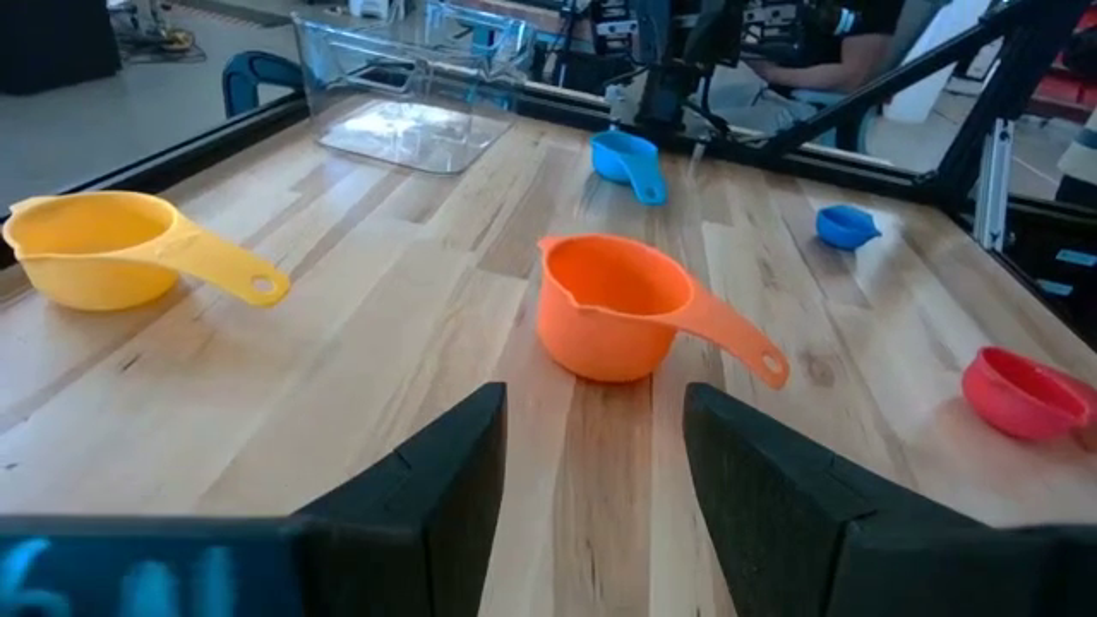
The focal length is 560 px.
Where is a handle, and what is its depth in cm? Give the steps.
Pixel: (710, 319)
Edge pixels: (685, 307), (789, 367)
Apparent span = √((789 − 685)² + (367 − 307)²) = 120 px
True span ≈ 6.2 cm
Distance from the camera = focal length × true span ÷ apparent span = 560 × 6.2 ÷ 120 = 28.9 cm
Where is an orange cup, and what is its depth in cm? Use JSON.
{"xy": [623, 297], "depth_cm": 34.5}
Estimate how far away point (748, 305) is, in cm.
41.2
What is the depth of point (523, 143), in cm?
62.2
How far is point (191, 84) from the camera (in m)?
3.036
